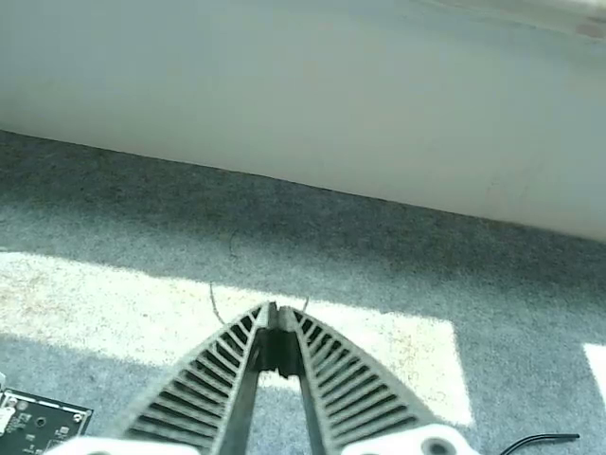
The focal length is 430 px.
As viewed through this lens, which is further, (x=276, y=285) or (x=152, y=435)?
(x=276, y=285)

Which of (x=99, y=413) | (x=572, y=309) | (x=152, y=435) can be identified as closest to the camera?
(x=152, y=435)

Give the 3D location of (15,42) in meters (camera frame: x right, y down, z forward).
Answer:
(-0.272, -0.170, 0.388)

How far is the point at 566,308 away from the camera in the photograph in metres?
0.446

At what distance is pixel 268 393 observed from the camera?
1.161 ft

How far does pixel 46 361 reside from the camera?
343 millimetres

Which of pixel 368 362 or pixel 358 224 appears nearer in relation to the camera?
pixel 368 362

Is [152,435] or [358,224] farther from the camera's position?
[358,224]

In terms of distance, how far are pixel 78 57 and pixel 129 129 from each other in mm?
82

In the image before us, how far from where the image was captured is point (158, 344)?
36.3cm

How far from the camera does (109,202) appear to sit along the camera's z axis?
436mm

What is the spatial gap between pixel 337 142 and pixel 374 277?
14.2cm

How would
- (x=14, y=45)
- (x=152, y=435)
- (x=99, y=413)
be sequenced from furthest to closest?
(x=14, y=45)
(x=99, y=413)
(x=152, y=435)

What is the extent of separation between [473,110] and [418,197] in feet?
0.408

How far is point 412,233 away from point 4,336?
15.39 inches

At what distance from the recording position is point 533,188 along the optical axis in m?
0.457

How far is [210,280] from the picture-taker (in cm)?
40.4

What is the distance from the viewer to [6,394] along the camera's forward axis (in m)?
0.325

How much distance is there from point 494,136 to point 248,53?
0.792 ft

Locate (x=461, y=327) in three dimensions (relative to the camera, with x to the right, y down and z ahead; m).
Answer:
(0.144, 0.097, 0.415)

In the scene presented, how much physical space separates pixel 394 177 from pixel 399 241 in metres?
0.070

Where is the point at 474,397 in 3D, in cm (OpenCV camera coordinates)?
(14.3, 15.0, 37.8)

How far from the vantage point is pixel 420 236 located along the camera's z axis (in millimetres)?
472
